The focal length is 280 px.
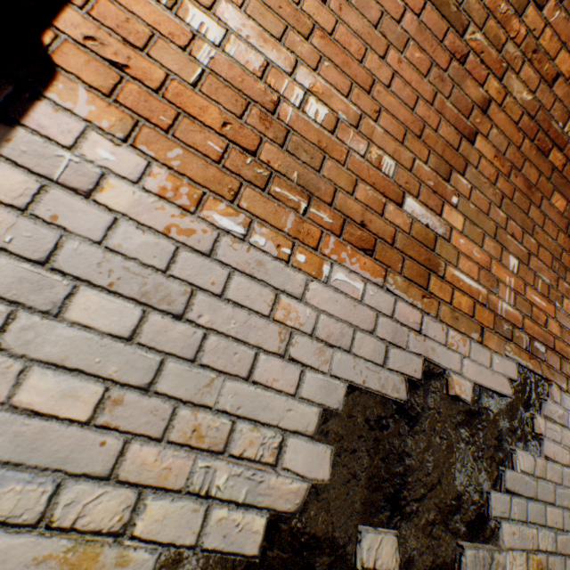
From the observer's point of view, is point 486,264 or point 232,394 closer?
point 232,394

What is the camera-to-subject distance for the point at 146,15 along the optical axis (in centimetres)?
83

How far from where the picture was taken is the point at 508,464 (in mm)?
1219

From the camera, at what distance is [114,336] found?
0.66m

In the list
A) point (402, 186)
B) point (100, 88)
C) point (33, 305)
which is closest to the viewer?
point (33, 305)

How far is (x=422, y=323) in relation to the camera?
3.75 feet

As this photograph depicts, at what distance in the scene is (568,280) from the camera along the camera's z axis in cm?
175

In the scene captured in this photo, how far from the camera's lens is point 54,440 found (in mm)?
581

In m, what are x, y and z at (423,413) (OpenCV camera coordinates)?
(0.51, 0.47, 1.05)

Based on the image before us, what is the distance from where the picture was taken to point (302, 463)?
0.78 m

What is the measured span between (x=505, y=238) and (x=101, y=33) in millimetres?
1859

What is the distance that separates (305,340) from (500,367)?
1.05 metres

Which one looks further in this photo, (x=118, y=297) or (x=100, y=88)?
(x=100, y=88)

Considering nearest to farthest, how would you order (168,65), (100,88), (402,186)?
(100,88) < (168,65) < (402,186)

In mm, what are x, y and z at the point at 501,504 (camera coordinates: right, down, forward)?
(863, 874, 1135)

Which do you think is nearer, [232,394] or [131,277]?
[131,277]

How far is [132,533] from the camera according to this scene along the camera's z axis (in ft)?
1.99

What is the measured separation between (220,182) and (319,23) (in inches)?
31.6

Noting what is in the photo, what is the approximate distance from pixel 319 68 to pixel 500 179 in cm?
113

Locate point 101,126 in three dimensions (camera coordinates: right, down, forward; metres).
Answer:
(-0.47, -0.41, 0.73)

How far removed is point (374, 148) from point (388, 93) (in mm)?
283

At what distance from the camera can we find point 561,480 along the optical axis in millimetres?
1392

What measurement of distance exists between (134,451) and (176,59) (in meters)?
1.07
